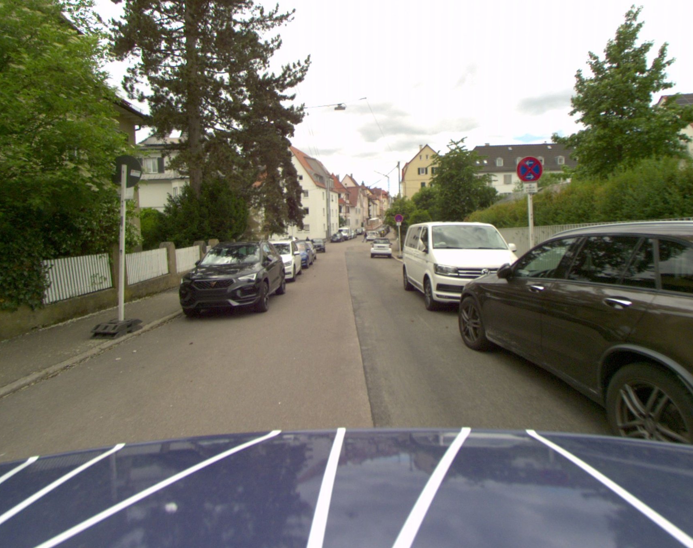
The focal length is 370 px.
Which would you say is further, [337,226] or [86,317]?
[337,226]

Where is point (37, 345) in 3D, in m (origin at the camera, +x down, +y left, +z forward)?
(1.20, 5.26, 6.32)

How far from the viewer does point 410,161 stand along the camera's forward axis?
75.4 meters

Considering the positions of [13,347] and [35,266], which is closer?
[13,347]

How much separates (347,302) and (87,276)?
6.07m

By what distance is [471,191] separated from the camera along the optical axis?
136 ft

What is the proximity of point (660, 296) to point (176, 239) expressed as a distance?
16686 millimetres

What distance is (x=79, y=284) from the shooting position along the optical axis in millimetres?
7989

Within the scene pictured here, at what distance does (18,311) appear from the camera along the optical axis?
6331mm

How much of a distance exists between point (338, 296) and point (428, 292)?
141 inches

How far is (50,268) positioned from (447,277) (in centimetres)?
786

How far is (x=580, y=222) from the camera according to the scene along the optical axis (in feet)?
30.8

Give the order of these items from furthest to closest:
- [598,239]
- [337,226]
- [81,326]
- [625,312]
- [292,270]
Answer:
[337,226]
[292,270]
[598,239]
[81,326]
[625,312]

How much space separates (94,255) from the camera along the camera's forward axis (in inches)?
334

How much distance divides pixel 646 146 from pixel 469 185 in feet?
89.6

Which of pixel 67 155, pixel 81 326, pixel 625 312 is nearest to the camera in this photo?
pixel 625 312

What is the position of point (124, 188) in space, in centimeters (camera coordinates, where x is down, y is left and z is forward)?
(-152, 395, 640)

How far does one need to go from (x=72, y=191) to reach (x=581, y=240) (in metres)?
10.7

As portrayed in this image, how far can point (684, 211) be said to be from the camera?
21.0 feet

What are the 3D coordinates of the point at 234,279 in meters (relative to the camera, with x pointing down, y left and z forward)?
(0.11, 2.32, 7.64)

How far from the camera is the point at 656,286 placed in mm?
2434

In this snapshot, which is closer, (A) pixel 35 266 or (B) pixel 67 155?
(B) pixel 67 155

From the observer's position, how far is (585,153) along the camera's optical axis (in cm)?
1420
